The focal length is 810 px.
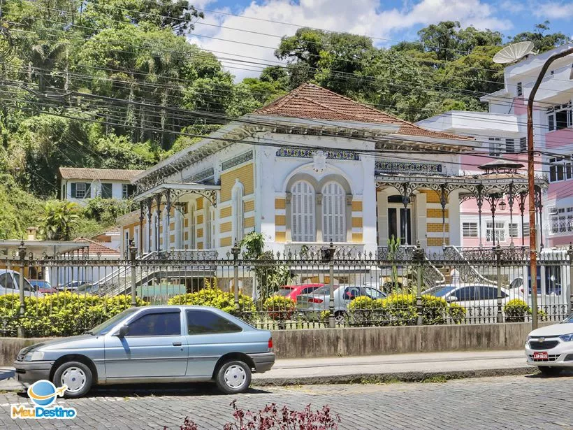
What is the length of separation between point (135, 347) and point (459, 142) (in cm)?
2504

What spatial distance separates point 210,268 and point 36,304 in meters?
3.93

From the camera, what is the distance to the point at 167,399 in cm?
1275

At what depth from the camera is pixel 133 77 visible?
2918 inches

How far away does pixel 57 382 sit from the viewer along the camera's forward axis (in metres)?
12.4

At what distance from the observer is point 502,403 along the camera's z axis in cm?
1222

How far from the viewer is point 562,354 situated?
15.8 meters

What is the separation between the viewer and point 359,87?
2628 inches

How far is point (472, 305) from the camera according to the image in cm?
2045

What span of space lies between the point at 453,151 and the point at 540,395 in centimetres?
2260

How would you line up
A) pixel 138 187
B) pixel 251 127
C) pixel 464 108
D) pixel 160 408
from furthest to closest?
pixel 464 108
pixel 138 187
pixel 251 127
pixel 160 408

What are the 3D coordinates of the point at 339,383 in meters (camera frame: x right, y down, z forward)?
(1.02, 3.20, 15.34)

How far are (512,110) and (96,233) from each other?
33.5 metres

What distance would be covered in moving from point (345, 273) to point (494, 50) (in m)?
60.6

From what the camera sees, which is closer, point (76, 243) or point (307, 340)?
point (307, 340)

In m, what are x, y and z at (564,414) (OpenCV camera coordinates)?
(3.81, 2.73, 11.05)

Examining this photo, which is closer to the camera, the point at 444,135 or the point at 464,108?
the point at 444,135

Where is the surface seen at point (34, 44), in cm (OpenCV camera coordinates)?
(-2221, -1503, 7119)

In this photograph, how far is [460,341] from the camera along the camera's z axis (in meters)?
20.0

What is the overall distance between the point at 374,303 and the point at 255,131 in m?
12.4

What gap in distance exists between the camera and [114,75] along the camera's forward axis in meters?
74.1

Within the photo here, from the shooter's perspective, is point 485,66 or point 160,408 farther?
point 485,66

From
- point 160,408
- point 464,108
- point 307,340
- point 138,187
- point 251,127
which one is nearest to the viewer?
point 160,408
